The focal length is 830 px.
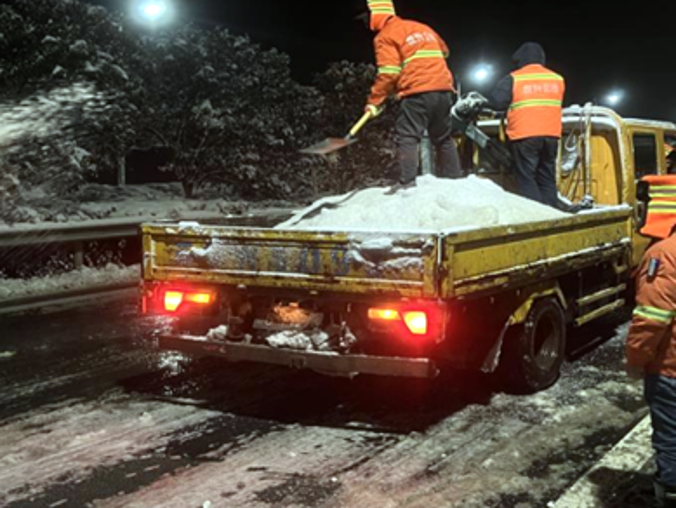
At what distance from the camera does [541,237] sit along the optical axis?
5.46 m

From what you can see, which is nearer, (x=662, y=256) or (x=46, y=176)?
(x=662, y=256)

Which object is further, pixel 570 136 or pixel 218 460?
pixel 570 136

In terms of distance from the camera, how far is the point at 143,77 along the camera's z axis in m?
27.6

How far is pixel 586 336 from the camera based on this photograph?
24.8 feet

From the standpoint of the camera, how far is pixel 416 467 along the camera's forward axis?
4400mm

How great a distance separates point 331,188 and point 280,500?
2767cm

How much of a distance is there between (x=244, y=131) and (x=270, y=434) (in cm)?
2345

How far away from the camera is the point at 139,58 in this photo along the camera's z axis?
26897 millimetres

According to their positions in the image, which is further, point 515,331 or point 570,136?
point 570,136

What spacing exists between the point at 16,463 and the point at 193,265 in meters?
1.57

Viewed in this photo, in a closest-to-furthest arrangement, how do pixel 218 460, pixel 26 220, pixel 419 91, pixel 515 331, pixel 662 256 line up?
1. pixel 662 256
2. pixel 218 460
3. pixel 515 331
4. pixel 419 91
5. pixel 26 220

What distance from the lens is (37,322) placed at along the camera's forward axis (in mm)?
8648

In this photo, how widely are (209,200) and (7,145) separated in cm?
1151

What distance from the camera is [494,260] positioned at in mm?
4947

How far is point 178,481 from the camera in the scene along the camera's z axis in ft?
14.2

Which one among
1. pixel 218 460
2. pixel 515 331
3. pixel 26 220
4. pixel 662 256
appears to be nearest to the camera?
pixel 662 256

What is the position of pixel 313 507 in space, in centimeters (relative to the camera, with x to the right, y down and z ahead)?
(-11, 118, 394)

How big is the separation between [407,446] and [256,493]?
3.25 feet

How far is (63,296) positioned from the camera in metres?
10.3

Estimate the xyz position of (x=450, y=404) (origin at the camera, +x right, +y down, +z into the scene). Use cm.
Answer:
(75, 99, 548)

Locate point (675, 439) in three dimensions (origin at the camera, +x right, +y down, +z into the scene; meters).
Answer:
(1.47, 0.81, 3.53)

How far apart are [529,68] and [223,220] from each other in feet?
9.40
